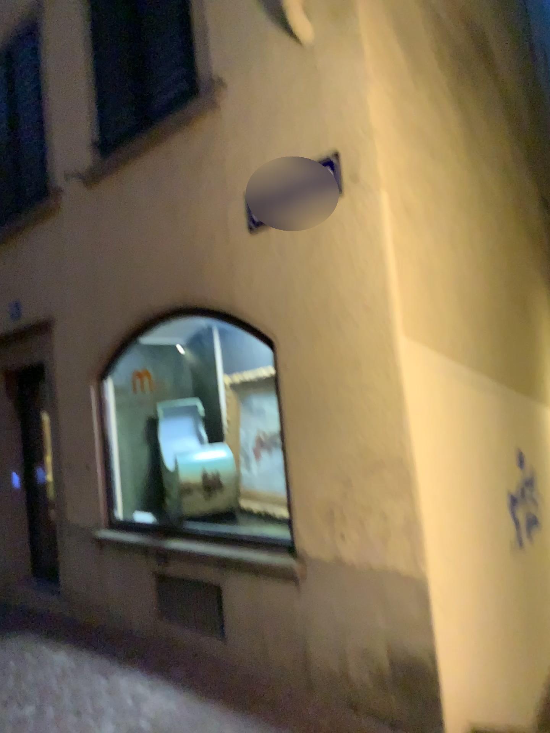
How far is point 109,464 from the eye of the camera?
14.8ft

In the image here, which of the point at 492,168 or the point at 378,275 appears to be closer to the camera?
the point at 378,275

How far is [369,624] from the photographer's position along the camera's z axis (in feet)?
8.87

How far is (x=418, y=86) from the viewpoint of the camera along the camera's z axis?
3479mm

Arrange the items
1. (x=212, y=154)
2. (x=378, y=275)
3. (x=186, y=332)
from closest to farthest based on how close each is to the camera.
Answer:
(x=378, y=275), (x=212, y=154), (x=186, y=332)

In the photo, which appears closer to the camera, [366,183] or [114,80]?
[366,183]

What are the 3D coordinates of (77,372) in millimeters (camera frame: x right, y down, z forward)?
(-1459, 102, 4488)

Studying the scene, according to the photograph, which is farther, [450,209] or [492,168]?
[492,168]

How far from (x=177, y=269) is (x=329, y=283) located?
123 centimetres

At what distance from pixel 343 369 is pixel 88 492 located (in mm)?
2616

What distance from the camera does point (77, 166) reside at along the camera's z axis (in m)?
4.41

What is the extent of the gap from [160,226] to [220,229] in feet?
2.02

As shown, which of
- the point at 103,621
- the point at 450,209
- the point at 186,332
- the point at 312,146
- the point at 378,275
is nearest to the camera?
the point at 378,275

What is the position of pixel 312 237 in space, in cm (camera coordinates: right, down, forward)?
(19, -59, 293)

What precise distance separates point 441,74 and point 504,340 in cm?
185

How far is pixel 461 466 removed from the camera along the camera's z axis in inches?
125

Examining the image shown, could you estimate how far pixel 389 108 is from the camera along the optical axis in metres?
2.88

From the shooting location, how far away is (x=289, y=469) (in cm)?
305

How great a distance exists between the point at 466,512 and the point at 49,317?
325 cm

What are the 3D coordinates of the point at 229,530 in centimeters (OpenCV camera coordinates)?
(-26, 99, 350)

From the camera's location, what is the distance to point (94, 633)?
3.99 meters

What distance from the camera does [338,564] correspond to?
285 cm

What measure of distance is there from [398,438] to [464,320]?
132 cm
